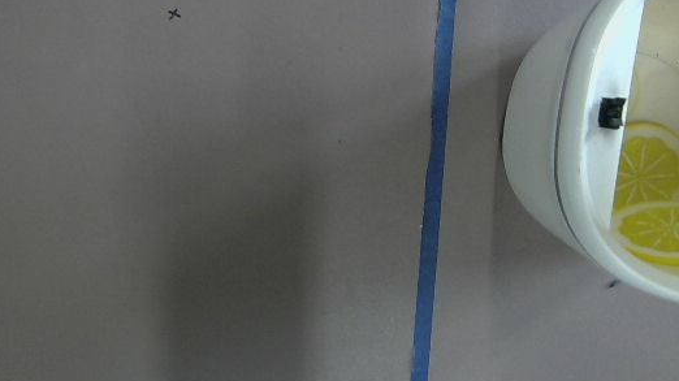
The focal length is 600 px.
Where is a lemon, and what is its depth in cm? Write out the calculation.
Pixel: (654, 164)
Endpoints: (651, 201), (661, 126)
Span in the image = √((661 − 651)² + (201 − 126)²) = 76 px
Real span ≈ 4.4 cm
Depth = focal length × real span ÷ span in the image = 600 × 4.4 ÷ 76 = 34.7 cm
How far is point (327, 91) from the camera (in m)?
0.369
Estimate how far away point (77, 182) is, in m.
0.378
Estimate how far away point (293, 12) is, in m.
0.370
